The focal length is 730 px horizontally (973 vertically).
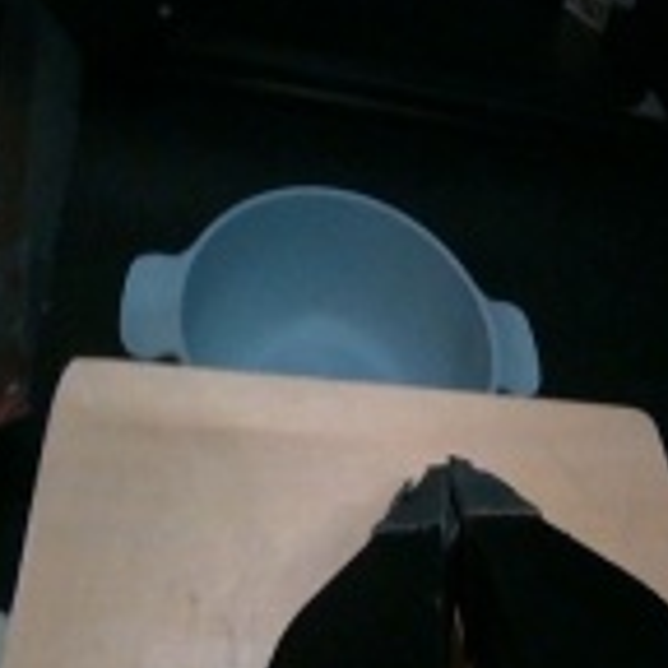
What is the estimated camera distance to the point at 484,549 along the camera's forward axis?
0.336ft

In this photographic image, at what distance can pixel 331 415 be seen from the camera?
0.18m

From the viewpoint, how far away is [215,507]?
0.520ft

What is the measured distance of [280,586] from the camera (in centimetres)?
15.1

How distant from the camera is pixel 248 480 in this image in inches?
6.47

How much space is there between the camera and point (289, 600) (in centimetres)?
15.0

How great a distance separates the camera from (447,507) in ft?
0.38

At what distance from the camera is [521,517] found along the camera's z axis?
0.11 meters

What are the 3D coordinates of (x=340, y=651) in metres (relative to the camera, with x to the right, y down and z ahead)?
(0.001, 0.027, 0.080)

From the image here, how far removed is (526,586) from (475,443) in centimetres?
9.2

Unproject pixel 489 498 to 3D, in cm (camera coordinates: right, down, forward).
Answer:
(2.6, 2.0, 11.7)

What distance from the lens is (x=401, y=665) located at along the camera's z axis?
78 millimetres

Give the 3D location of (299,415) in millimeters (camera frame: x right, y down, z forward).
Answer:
(-8, 15, 178)
